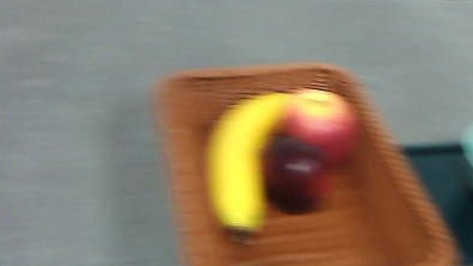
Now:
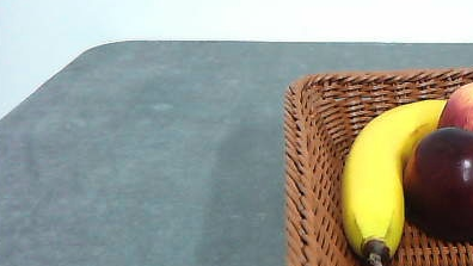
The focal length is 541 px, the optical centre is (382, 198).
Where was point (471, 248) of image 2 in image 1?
[305, 218]
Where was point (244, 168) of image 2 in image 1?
[132, 149]
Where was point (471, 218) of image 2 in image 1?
[304, 201]
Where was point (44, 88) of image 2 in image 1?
out of view
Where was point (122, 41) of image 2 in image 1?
out of view
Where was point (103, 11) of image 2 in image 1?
out of view
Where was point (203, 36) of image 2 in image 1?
out of view
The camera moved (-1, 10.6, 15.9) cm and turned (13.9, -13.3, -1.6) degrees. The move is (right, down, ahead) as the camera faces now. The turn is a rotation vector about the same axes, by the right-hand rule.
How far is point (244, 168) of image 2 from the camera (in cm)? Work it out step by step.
In image 1: (132, 149)
Lens distortion: small
With the camera's turn undone = (132, 149) rotated by (-13.9, 13.3, 1.6) degrees = (271, 275)
Shift in y = 275 - 168 = 107 px
Pixels from centre = 275 - 198 = 77 px
Depth = (focal length · move down - pixels from centre · move ahead) / shift = (541 · 10.6 - 77 · 15.9) / 107 = (5734.6 - 1224.3) / 107 = 4510.3 / 107 = 42.2 cm
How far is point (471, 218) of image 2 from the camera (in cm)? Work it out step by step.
In image 1: (304, 201)
Lens distortion: small
With the camera's turn undone = (304, 201) rotated by (-13.9, 13.3, 1.6) degrees = (428, 335)
Shift in y = 335 - 218 = 117 px
Pixels from centre = 335 - 198 = 137 px
Depth = (focal length · move down - pixels from centre · move ahead) / shift = (541 · 10.6 - 137 · 15.9) / 117 = (5734.6 - 2178.3) / 117 = 3556.3 / 117 = 30.4 cm
